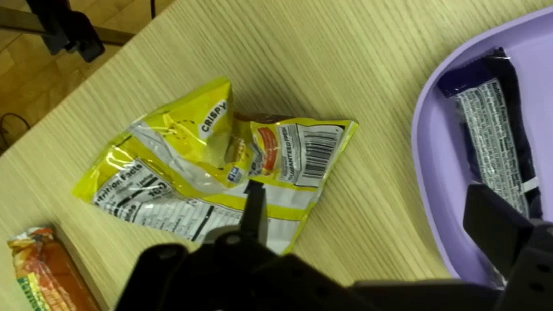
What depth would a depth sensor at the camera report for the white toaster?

White toaster not visible

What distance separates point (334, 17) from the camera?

246 mm

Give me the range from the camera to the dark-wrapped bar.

210 mm

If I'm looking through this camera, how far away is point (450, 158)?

244 mm

